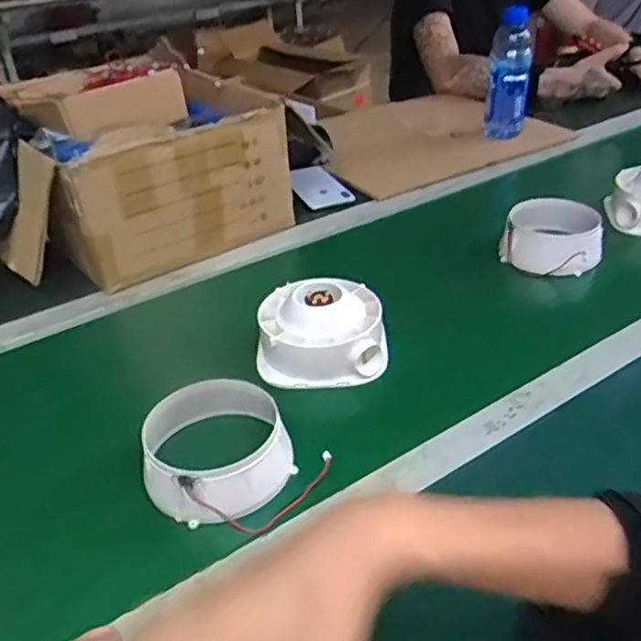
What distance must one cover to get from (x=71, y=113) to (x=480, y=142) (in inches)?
26.71

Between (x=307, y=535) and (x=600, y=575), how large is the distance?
136 mm

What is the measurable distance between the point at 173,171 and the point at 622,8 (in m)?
1.728

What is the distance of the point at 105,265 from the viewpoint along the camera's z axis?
75.9 cm

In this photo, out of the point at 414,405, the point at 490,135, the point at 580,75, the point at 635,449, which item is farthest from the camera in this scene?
the point at 580,75

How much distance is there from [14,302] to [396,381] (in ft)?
1.842

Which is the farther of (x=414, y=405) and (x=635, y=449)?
(x=414, y=405)

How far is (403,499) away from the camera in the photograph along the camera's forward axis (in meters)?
0.301

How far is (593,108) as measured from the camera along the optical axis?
52.11 inches

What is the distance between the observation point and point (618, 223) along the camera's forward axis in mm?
882

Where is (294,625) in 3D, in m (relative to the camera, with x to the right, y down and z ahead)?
(-0.011, 0.132, 0.270)

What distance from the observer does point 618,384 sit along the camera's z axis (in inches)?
25.20

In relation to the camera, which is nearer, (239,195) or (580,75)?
(239,195)

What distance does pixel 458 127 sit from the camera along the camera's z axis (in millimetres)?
1207

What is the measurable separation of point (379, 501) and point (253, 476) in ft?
0.742

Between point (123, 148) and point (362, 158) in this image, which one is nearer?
point (123, 148)

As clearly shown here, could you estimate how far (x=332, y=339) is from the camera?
62.4 cm

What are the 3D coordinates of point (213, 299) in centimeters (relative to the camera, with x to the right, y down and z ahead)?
(-17.8, -3.4, 106.0)

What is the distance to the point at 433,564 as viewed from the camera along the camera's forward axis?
0.278m

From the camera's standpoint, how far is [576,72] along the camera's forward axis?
4.117 ft

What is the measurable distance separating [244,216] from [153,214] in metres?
0.137

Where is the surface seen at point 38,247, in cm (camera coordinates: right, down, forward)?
(-31.2, -8.1, 71.6)

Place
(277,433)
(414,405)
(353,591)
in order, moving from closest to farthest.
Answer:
(353,591)
(277,433)
(414,405)
